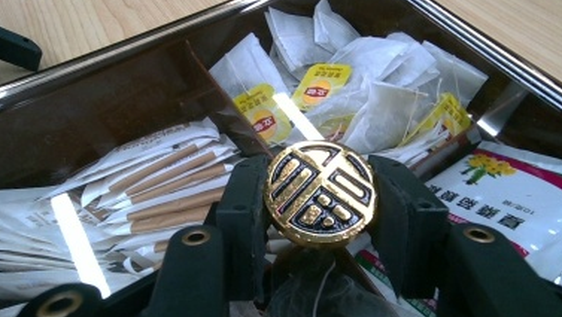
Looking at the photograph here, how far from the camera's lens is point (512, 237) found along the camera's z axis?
0.118 meters

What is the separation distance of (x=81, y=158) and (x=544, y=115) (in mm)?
241

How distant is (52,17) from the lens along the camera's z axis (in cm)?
28.2

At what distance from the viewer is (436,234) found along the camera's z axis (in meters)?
0.068

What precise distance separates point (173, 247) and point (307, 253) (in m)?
0.066

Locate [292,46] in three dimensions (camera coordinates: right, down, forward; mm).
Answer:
(7, -63, 183)

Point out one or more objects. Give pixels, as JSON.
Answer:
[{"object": "round gold-and-black disc", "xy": [319, 195]}]

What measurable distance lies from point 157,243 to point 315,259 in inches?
2.31

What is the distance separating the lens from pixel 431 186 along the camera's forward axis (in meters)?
0.156

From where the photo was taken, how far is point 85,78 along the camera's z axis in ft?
0.516

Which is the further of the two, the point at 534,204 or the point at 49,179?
the point at 49,179

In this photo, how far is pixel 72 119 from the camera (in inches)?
6.55

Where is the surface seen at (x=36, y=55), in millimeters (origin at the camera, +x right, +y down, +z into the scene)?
(-173, -73, 231)

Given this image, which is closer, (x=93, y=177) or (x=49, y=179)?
(x=93, y=177)

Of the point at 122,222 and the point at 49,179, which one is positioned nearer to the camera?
the point at 122,222

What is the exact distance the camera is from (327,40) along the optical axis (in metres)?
0.190

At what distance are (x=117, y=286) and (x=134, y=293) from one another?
0.053 metres

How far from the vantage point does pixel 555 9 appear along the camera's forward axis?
27.1 centimetres
